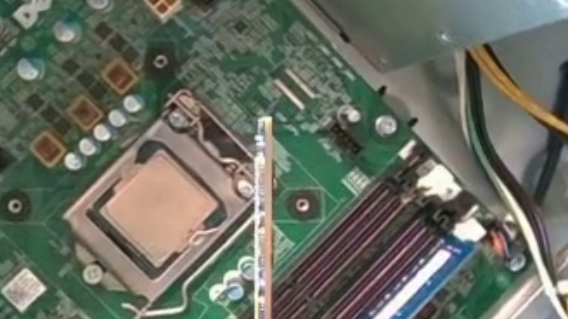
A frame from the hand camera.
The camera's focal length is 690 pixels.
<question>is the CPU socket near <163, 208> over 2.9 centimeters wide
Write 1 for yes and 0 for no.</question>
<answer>1</answer>
